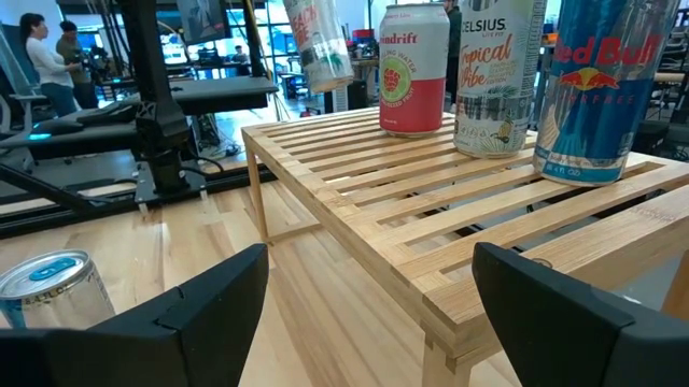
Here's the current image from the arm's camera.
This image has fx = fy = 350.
Determine the left-right offset of the pale can @ (415, 26) from the fingertips. In metres, please. A rough figure will do. Number only. Count right as positive.
=> +0.05
Give the vertical distance between the gripper's pointing direction and the pale can @ (415, 26) in the hand-mounted camera view. In metres, please. A rough figure will do. Number only. Use signs: + is down.
=> -0.09
I'd like the distance from the camera to the pale can @ (415, 26). In metres, please. A rough figure will do. Number only.
=> 0.31
